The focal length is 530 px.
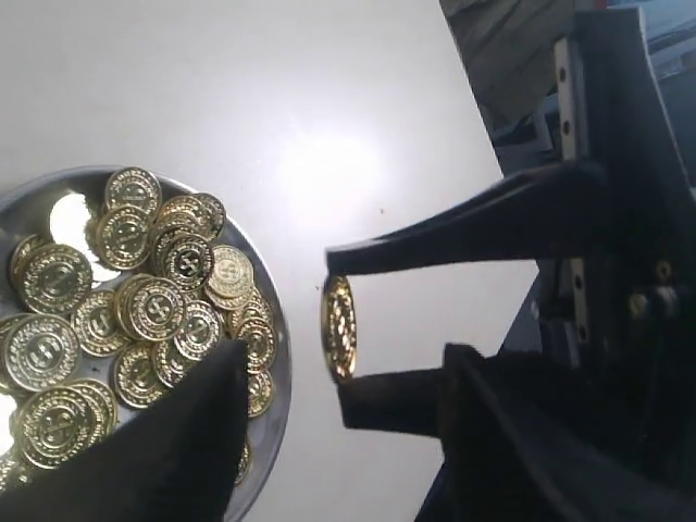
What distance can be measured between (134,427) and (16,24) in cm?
27.7

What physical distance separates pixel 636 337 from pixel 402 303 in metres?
0.366

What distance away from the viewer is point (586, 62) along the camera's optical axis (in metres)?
0.147

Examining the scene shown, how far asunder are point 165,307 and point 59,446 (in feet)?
0.271

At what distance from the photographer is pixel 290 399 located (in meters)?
0.350

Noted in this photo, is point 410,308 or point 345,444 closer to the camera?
point 345,444

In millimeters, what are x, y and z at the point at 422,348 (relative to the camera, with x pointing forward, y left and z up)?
(520, -74, -108)

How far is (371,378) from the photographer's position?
167 millimetres

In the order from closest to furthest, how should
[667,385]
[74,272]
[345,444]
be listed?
1. [667,385]
2. [74,272]
3. [345,444]

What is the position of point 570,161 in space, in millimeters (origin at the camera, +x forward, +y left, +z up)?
(151, -63, 21)

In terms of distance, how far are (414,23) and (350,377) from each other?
0.644 meters

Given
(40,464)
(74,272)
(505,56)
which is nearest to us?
(40,464)

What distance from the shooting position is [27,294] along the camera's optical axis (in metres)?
0.242

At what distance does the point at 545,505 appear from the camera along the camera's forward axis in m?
0.066

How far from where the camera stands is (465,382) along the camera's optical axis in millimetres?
101

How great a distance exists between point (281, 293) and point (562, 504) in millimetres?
327

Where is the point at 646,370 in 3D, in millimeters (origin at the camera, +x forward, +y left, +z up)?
(146, -81, -36)

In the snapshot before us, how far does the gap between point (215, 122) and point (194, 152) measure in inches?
1.38

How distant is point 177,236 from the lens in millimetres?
305

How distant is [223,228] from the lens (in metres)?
0.334

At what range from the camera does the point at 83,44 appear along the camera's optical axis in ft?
1.002

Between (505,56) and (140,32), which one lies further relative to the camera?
(505,56)

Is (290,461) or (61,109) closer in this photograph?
(61,109)
